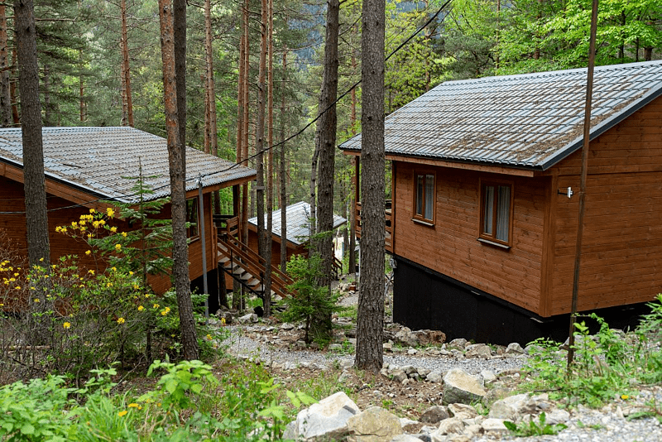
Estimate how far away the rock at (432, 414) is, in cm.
642.6
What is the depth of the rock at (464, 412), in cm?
632.0
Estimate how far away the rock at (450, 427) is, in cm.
530.1
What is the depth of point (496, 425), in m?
4.867
